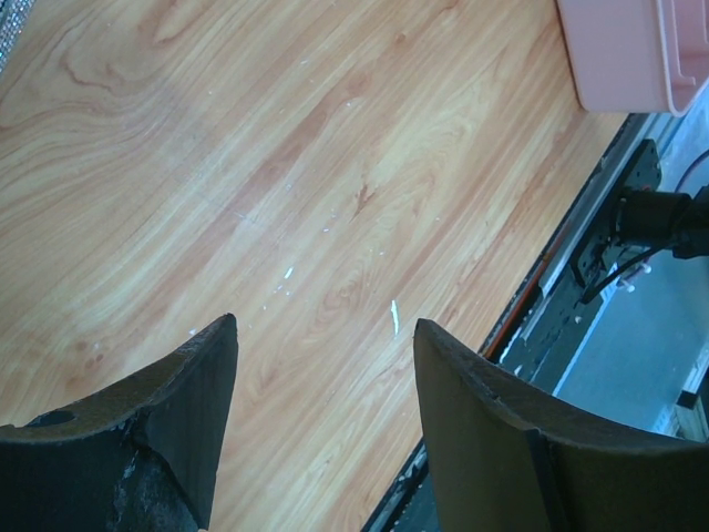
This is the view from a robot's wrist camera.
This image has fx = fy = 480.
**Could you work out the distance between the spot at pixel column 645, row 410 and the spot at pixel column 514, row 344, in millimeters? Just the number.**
415

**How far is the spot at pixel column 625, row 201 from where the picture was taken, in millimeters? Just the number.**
550

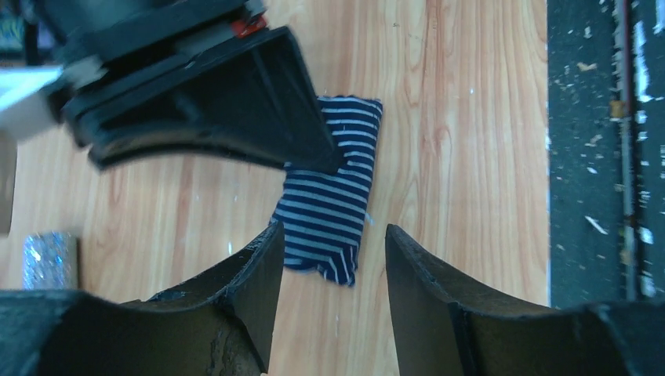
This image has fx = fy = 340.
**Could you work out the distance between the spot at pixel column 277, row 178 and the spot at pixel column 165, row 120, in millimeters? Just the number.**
119

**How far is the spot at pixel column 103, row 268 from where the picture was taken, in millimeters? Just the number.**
318

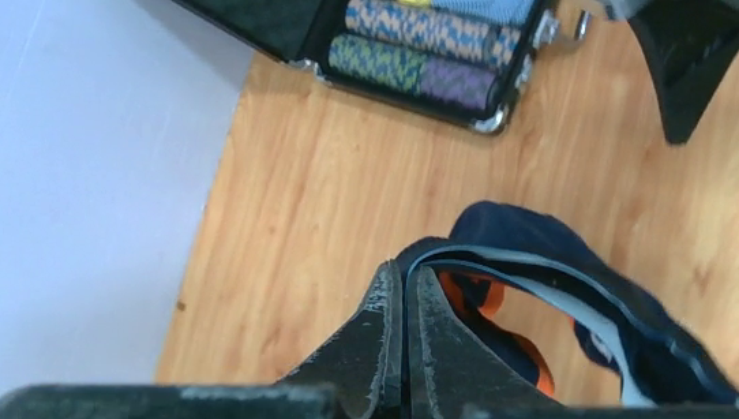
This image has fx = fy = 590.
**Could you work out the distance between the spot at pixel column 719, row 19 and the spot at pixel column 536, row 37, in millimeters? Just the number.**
237

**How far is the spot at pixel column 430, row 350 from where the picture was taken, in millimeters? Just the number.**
91

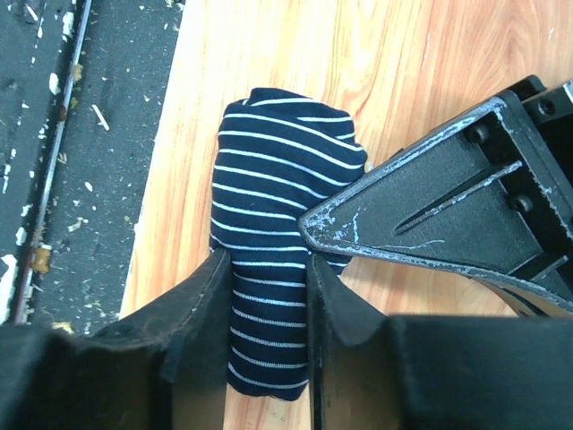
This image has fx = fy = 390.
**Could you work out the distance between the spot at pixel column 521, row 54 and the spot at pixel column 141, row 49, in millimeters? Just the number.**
203

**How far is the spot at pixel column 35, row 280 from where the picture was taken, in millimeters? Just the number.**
162

